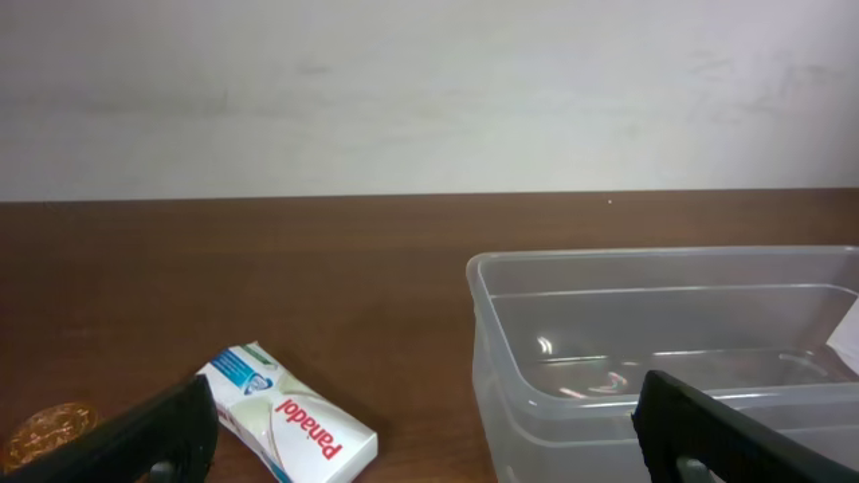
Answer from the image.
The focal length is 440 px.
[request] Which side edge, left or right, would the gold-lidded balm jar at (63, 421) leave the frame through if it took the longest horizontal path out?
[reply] Right
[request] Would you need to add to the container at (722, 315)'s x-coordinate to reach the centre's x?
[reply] No
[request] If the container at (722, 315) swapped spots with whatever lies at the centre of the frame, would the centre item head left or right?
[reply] Right
